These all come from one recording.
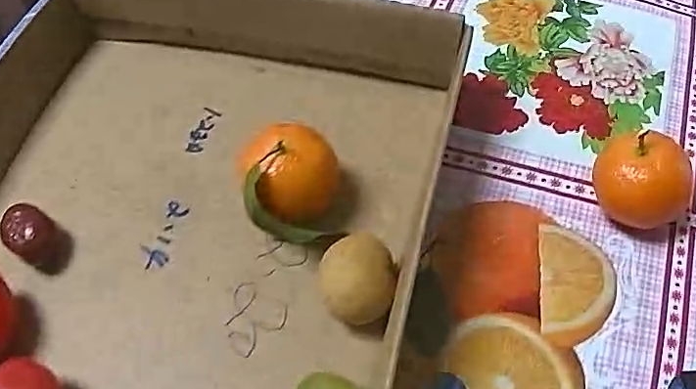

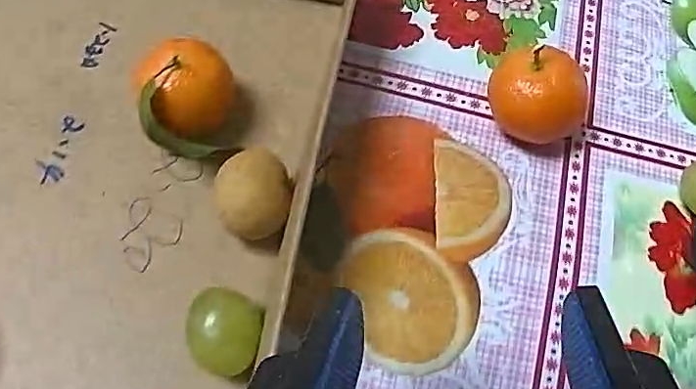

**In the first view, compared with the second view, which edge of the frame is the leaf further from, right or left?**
Left

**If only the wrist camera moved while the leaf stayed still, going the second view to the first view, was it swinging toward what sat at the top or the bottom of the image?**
The top

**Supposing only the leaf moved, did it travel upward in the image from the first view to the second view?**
Yes

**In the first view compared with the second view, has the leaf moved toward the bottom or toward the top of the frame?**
Toward the bottom

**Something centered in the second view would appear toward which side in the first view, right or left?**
Right

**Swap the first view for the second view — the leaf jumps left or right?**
Left

